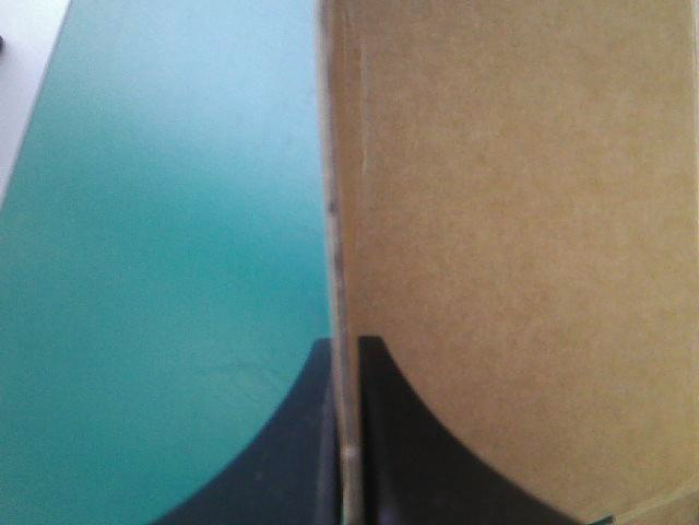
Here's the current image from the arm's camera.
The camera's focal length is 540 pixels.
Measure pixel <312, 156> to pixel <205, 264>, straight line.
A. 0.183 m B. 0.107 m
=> B
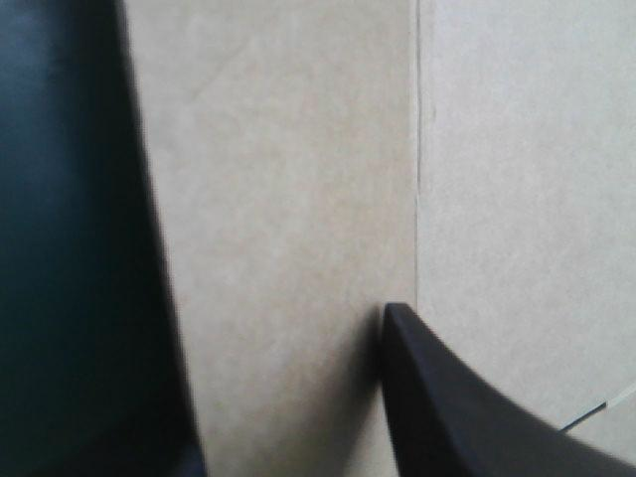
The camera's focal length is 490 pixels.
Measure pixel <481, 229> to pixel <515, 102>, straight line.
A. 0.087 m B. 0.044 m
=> B
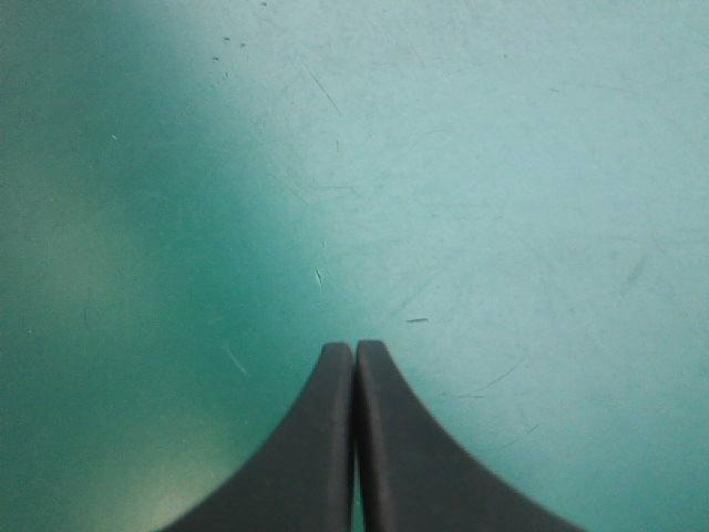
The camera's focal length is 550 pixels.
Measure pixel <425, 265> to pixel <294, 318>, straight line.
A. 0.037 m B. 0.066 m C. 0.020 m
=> B
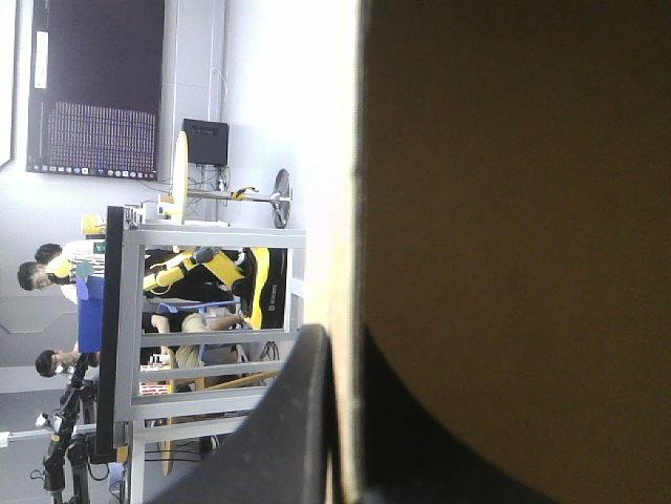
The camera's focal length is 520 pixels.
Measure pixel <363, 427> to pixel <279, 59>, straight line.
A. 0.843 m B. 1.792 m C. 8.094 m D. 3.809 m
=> D
